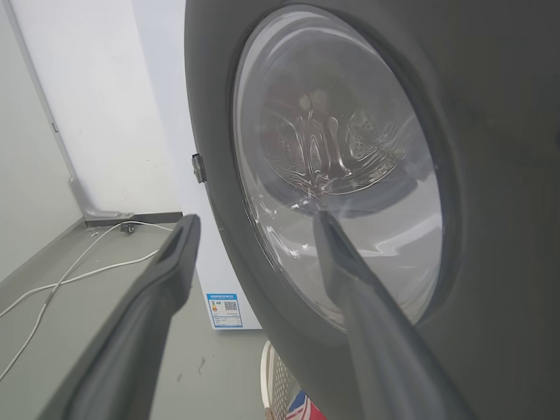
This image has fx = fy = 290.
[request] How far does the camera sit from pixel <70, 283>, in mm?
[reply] About 933 mm from the camera.
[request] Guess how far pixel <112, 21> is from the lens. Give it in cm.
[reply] It's roughly 87.5 cm from the lens.
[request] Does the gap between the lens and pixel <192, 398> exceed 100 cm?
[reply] No
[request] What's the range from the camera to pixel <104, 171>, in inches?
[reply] Around 44.4 in.
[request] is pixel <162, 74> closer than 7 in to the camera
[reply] No
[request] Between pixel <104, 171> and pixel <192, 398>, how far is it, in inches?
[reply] Around 37.0 in.
